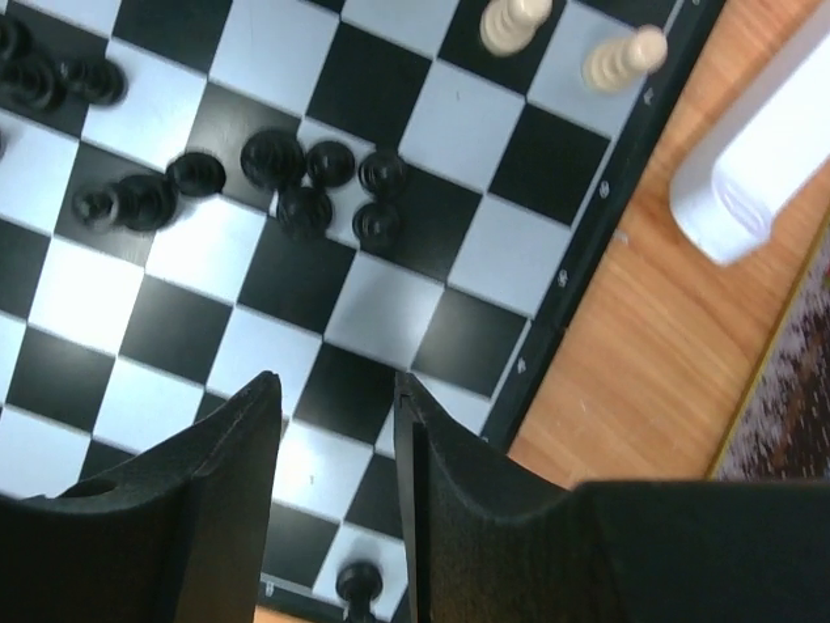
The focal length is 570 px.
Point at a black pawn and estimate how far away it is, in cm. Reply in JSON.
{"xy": [272, 160], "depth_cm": 17.2}
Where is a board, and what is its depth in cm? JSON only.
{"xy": [30, 340], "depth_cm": 19.0}
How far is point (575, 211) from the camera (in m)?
0.185
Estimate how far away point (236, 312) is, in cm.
18.9
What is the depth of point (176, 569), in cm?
6.3
